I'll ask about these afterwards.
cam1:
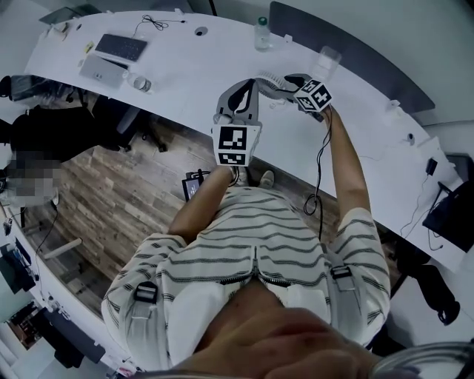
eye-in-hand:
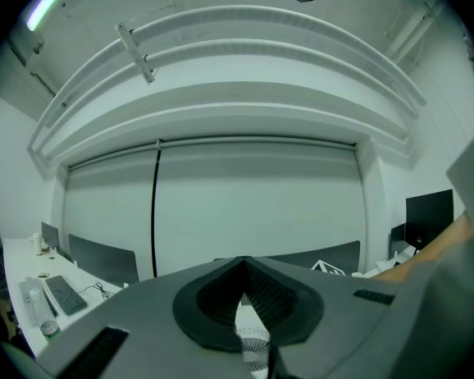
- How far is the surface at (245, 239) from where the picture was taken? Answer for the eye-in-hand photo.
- 746 millimeters
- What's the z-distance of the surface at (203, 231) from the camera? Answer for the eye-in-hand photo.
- 763 millimeters
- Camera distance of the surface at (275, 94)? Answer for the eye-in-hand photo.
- 739 millimeters
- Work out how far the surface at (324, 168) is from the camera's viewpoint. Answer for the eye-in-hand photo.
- 845 millimeters
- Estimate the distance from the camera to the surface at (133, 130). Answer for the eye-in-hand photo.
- 724 millimeters
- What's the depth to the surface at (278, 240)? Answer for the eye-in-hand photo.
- 738 millimeters
